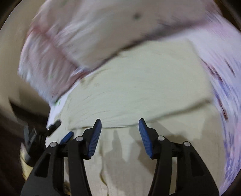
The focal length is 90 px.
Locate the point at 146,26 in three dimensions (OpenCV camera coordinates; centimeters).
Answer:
(6.4, -17.3, 16.4)

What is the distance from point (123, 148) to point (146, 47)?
0.737ft

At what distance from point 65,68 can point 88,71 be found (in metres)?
0.12

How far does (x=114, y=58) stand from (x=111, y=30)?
96mm

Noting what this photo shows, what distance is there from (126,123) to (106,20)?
22.2cm

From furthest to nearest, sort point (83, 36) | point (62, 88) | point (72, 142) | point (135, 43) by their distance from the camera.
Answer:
point (62, 88), point (135, 43), point (83, 36), point (72, 142)

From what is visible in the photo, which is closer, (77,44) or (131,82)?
(131,82)

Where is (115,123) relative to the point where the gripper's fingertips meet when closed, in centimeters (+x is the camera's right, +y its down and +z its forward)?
(-0.9, 0.8, 3.8)

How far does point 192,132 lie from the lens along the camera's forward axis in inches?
3.46

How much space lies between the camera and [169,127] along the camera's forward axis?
11.1 centimetres

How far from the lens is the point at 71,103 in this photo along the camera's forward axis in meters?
0.32

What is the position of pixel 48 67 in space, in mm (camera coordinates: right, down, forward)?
(-304, -133, 293)

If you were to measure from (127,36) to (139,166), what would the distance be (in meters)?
0.27

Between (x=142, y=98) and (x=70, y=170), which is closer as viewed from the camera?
(x=70, y=170)

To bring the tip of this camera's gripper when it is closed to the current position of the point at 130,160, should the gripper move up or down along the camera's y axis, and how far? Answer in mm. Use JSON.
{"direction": "down", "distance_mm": 60}

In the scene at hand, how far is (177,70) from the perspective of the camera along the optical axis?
0.14 meters

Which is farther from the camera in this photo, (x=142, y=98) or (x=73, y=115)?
(x=73, y=115)

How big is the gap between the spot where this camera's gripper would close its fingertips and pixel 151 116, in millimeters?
48

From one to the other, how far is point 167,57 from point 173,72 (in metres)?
0.04

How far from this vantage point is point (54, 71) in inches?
12.28

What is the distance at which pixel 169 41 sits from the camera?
177mm

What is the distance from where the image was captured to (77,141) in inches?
2.78

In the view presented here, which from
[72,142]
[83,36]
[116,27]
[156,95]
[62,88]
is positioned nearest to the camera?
[72,142]

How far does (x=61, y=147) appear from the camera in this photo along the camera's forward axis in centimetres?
6.5

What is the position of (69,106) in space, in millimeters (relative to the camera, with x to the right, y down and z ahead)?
(-195, 29, 320)

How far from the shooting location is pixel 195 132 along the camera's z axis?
3.37 inches

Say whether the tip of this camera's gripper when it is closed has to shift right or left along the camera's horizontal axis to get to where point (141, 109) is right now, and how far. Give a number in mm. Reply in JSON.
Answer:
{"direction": "right", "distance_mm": 34}
